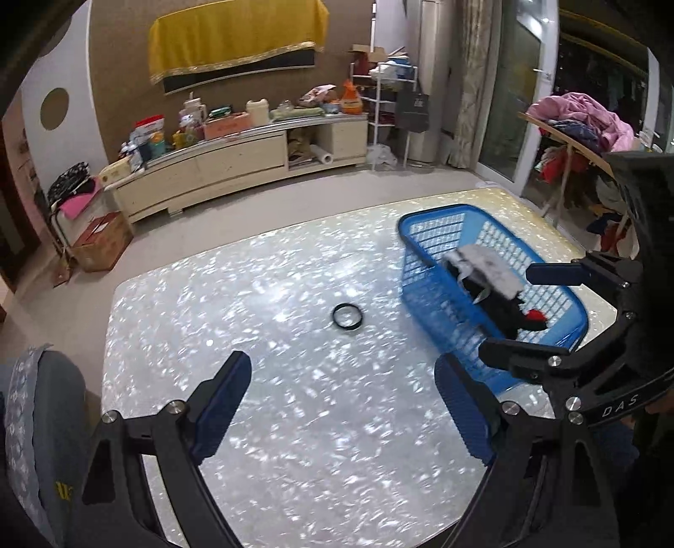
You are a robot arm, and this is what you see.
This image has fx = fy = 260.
The surface at <284, 356> has a depth from the camera of 33.7 centimetres.
Of the two, the surface at <232, 295> and the surface at <237, 392>, the farther is the surface at <232, 295>.
Between the surface at <445, 346> and the surface at <179, 418>, the greater distance from the camera belongs to the surface at <445, 346>.
Going straight from the surface at <278, 71> to the surface at <232, 295> covers 170.7 centimetres.
